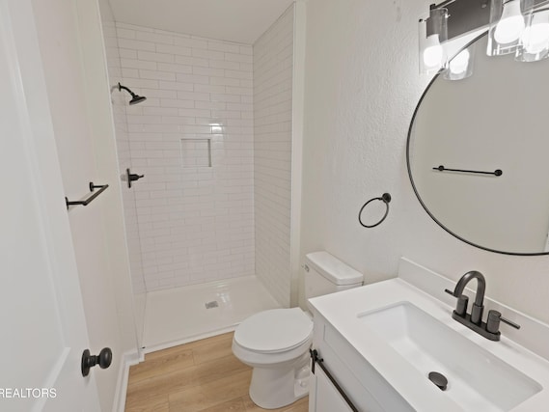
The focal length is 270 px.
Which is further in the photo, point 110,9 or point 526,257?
point 110,9

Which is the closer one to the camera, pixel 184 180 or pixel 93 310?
pixel 93 310

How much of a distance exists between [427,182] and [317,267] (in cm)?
78

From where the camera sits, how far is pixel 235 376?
69.7 inches

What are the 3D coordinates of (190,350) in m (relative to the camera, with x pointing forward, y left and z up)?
(2.02, 0.62, -1.07)

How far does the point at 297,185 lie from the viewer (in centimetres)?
204

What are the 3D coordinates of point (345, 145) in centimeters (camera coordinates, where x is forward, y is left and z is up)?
(154, -41, 34)

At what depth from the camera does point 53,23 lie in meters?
0.97

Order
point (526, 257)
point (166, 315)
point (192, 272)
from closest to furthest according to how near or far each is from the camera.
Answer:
point (526, 257) → point (166, 315) → point (192, 272)

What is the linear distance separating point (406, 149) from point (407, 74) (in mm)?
307

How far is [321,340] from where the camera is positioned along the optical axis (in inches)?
40.7

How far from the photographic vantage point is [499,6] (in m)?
0.79

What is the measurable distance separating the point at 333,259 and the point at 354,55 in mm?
1143

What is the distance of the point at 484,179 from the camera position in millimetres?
912

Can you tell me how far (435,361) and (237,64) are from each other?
271 centimetres

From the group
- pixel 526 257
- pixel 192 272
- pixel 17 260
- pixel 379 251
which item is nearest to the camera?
pixel 17 260

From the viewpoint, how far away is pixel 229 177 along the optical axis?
9.30ft

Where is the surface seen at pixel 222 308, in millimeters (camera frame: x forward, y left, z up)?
(2534, 483, -950)

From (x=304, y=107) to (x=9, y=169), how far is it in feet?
5.69

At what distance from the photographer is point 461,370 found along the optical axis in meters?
0.87

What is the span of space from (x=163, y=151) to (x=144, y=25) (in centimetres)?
102

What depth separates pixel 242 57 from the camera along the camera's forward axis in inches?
104

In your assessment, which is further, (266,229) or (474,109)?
(266,229)
